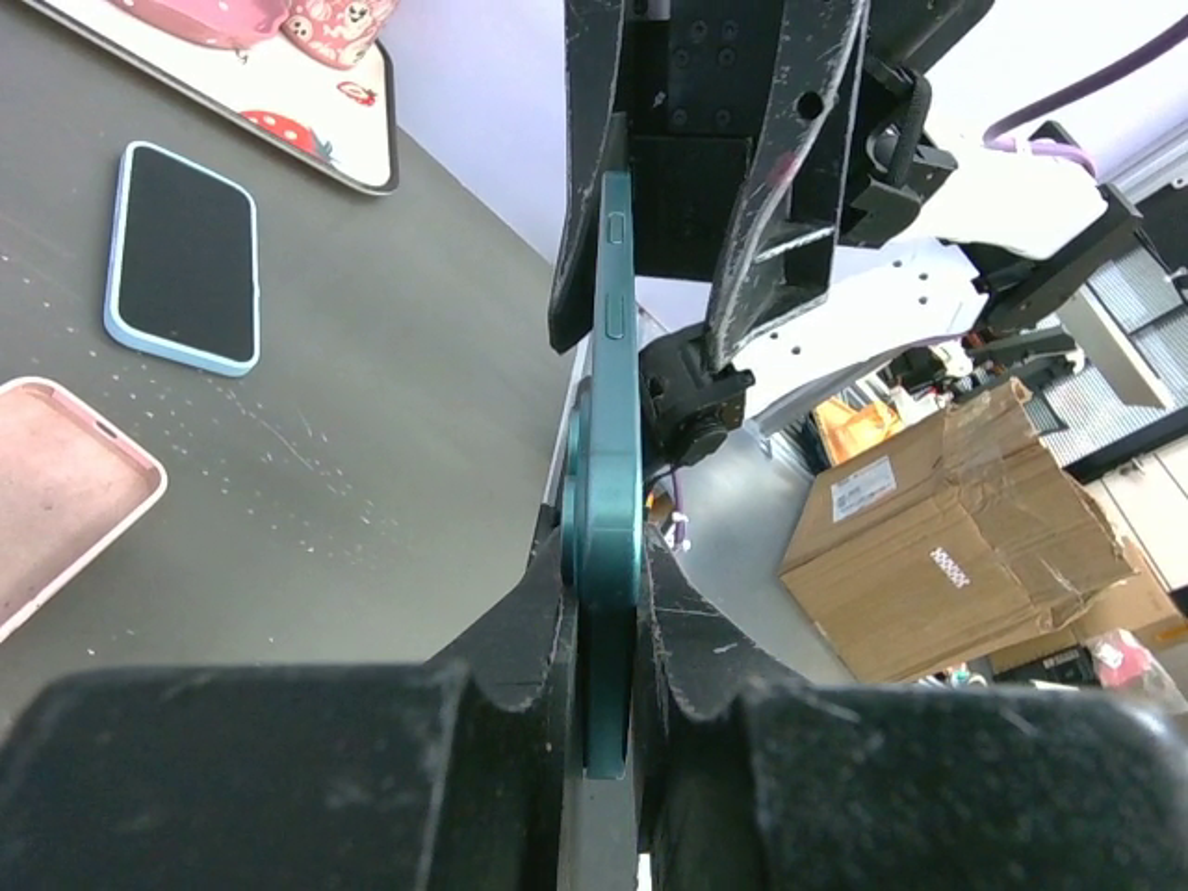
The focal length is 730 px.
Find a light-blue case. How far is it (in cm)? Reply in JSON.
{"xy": [182, 257], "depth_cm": 40.5}
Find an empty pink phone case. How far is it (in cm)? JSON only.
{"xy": [56, 490], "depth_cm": 30.6}
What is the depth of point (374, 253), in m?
0.556
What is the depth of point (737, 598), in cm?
67.3
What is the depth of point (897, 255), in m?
0.542
